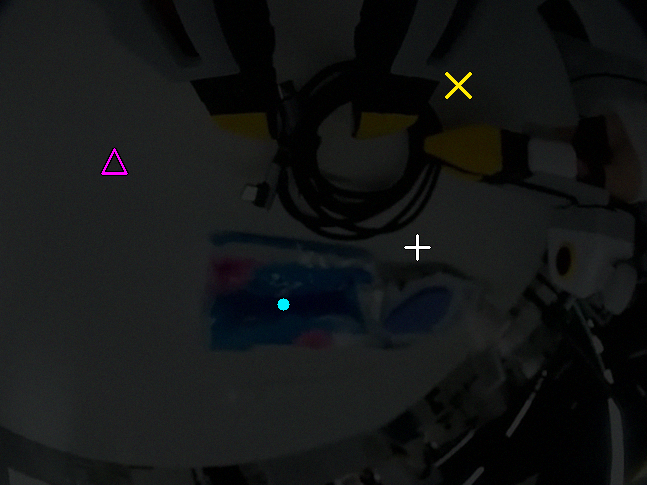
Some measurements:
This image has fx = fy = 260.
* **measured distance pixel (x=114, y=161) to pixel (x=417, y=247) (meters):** 0.241
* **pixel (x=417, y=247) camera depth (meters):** 0.227
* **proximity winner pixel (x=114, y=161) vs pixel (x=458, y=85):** pixel (x=114, y=161)
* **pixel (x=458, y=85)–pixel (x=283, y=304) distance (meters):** 0.209
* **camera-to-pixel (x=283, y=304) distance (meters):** 0.174
